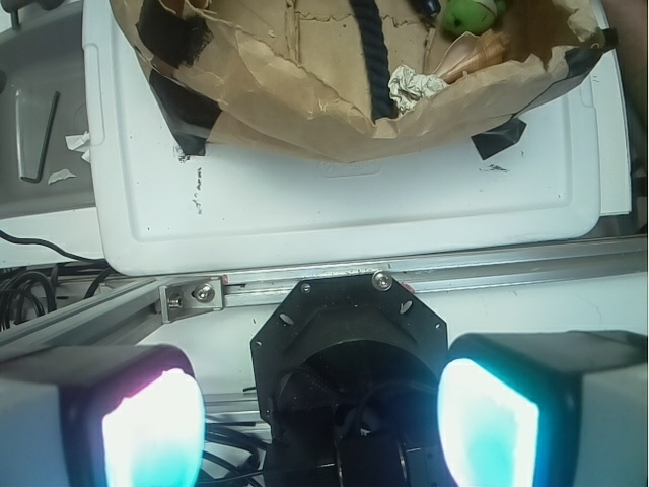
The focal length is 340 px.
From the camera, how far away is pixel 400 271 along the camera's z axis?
0.285 m

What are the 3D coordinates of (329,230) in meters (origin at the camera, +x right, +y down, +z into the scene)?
(0.017, -0.015, 0.282)

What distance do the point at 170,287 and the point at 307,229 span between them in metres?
0.127

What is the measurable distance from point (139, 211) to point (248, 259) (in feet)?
0.348

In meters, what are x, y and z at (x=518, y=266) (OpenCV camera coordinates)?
(0.183, 0.016, 0.283)

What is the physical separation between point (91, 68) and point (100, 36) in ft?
0.097

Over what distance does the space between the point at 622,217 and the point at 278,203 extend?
304 millimetres

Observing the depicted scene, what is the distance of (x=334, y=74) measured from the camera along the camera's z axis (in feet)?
0.858

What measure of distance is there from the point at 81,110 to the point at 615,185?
0.493m

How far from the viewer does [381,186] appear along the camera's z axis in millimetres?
279

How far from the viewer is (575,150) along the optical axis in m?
0.269

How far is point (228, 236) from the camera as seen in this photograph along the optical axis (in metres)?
0.288

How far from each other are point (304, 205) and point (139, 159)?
0.494 feet

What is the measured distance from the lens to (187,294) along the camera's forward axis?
292 millimetres

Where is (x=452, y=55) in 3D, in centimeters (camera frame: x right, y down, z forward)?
(10.8, -14.4, 24.0)

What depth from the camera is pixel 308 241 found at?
0.284m

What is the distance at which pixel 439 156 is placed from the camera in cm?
27.5

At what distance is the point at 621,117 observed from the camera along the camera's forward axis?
266mm
